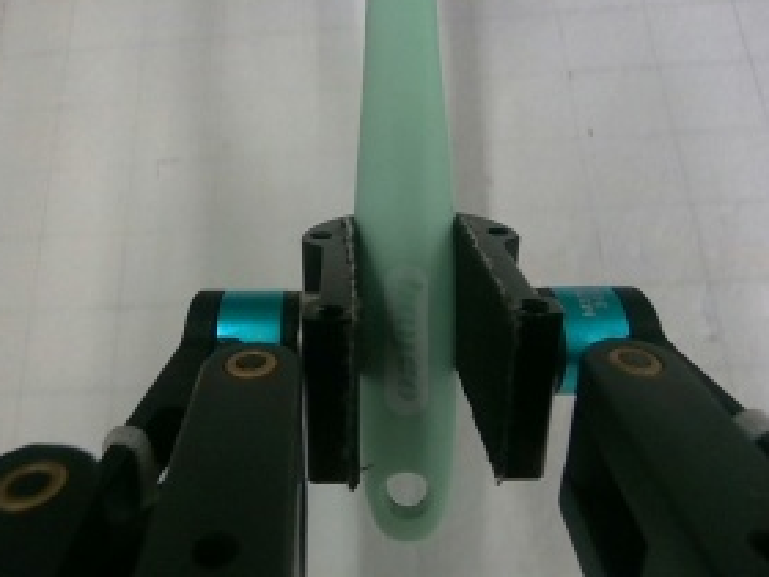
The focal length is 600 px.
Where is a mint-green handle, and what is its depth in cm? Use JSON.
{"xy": [405, 160], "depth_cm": 9.4}
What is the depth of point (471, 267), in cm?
8.8
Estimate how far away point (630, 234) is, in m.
0.144
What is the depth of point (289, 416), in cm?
6.0
